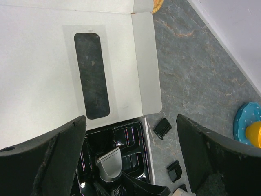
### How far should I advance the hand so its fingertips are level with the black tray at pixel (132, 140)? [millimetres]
The black tray at pixel (132, 140): 69 millimetres.

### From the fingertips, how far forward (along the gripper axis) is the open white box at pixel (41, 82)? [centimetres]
The open white box at pixel (41, 82): 10 centimetres.

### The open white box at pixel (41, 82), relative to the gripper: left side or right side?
Left, as far as I can tell.

